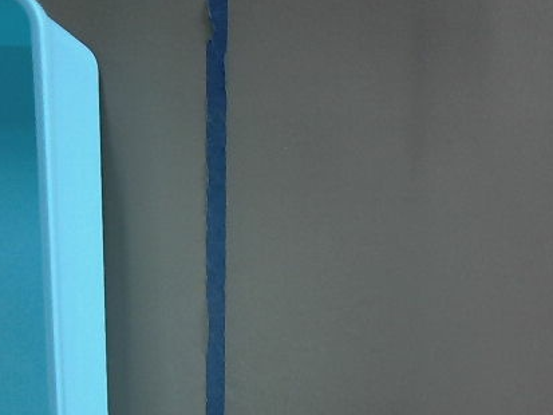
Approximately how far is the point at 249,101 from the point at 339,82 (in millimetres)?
46

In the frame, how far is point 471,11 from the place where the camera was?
1.021ft

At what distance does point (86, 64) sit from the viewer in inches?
11.04

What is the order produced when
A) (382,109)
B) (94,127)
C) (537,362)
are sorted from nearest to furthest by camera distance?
1. (94,127)
2. (382,109)
3. (537,362)

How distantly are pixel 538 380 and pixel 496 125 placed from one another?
0.144 meters

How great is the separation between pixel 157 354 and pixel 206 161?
108mm

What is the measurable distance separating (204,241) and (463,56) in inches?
6.37

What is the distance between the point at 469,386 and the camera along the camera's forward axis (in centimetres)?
33.8

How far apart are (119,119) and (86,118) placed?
36 millimetres

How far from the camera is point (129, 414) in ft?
1.106

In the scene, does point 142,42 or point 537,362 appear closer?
point 142,42

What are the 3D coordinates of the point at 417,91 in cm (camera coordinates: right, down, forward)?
(7.1, -5.8, 31.6)

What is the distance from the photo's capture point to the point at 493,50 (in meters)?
0.314

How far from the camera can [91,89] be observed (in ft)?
0.952

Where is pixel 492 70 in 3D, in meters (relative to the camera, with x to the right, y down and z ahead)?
(0.108, -0.069, 0.315)

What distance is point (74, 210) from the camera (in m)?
0.253

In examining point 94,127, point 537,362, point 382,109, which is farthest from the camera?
point 537,362

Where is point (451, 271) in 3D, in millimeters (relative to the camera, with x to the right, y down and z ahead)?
(94, 34, 329)

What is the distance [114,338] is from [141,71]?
0.461 feet

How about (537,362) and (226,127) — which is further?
(537,362)

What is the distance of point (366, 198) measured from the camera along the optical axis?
1.061 ft

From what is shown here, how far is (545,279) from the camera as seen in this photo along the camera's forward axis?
331 millimetres
